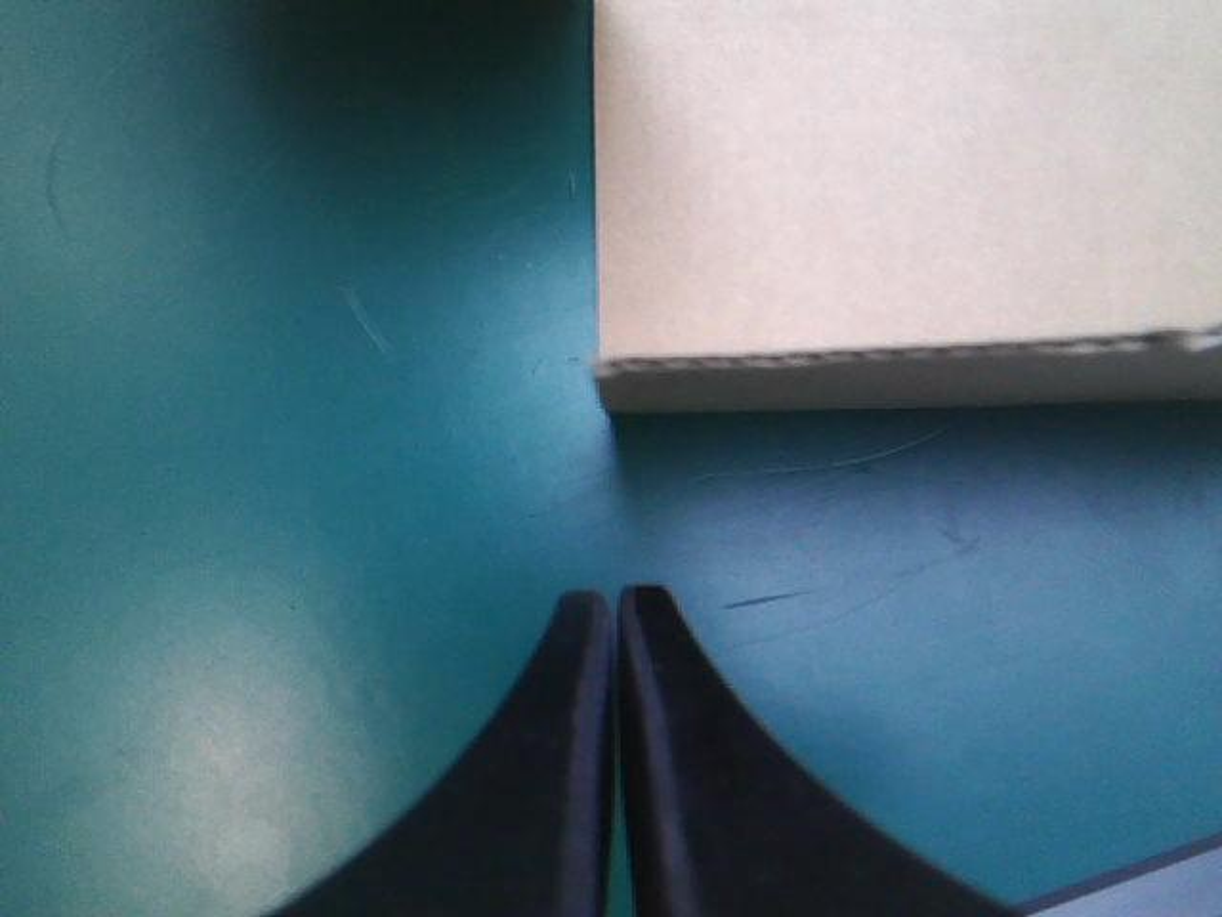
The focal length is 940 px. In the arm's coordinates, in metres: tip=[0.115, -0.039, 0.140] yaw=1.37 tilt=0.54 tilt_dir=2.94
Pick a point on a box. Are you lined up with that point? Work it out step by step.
Box: at (898, 191)
Going straight down, the gripper lands at: (612, 631)
Offset right in the picture ≈ 0.059 m
Offset up in the picture ≈ 0.083 m
Picture right, in the arm's axes = (cos(yaw), sin(yaw)) = (cos(1.37), sin(1.37)) = (0.199, 0.980)
Picture up, in the arm's axes = (-sin(yaw), cos(yaw)) = (-0.980, 0.199)
Move = offset right * picture right + offset up * picture up = 0.059 * (0.199, 0.980) + 0.083 * (-0.980, 0.199) = (-0.070, 0.074) m
New position = tip + move = (0.115, -0.039) + (-0.070, 0.074) = (0.045, 0.035) m
Distance to move = sqrt((-0.070)^2 + 0.074^2) = 0.102 m
Lined up (within 0.02 m)? 0.102 >= 0.02, so no
